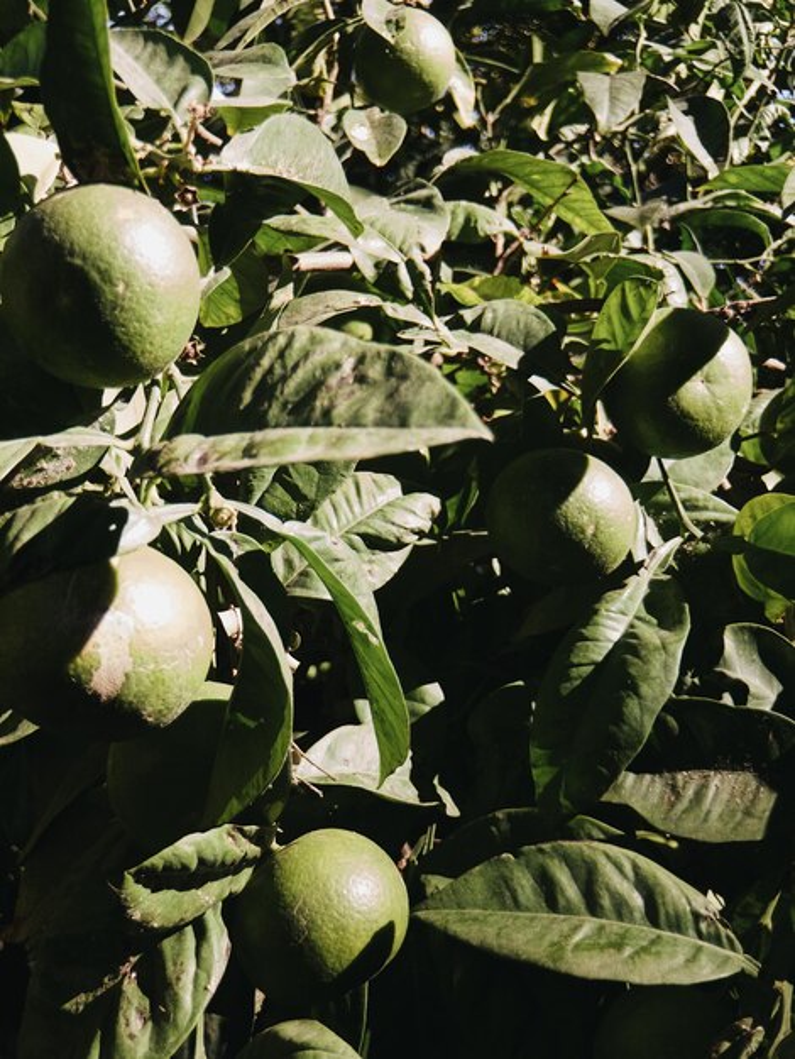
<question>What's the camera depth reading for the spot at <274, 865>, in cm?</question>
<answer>58.3 centimeters</answer>
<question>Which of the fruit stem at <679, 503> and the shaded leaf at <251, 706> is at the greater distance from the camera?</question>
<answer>The fruit stem</answer>
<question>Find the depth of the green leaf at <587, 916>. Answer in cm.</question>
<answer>57.6 centimeters</answer>
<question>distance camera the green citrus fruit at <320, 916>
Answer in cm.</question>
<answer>56.2 centimeters</answer>
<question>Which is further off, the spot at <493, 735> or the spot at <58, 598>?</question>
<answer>The spot at <493, 735></answer>
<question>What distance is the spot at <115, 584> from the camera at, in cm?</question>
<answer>48.2 centimeters</answer>
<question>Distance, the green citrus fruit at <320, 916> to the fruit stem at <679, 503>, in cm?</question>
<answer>22.9 centimeters</answer>
